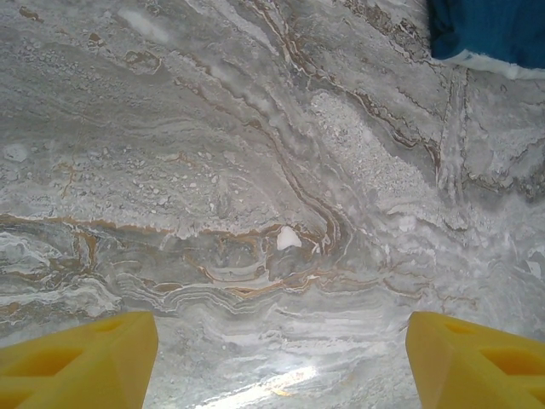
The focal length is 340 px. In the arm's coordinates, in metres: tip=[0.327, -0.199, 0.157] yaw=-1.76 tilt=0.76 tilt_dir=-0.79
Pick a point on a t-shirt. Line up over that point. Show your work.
T-shirt: at (494, 29)
Going straight down, the gripper lands at: (178, 290)
Gap right in the picture ≈ 0.306 m
Gap up in the picture ≈ 0.260 m
Picture right, in the arm's axes = (cos(yaw), sin(yaw)) = (cos(-1.76), sin(-1.76)) = (-0.188, -0.982)
Picture up, in the arm's axes = (-sin(yaw), cos(yaw)) = (0.982, -0.188)
Move = gap right × picture right + gap up × picture up = 0.306 × (-0.188, -0.982) + 0.260 × (0.982, -0.188) = (0.198, -0.349) m
Target = tip + move = (0.327, -0.199) + (0.198, -0.349) = (0.525, -0.548) m
Distance to move = √(0.198² + (-0.349)²) = 0.401 m
Already lined up (within 0.02 m)? 0.401 ≥ 0.02, so no
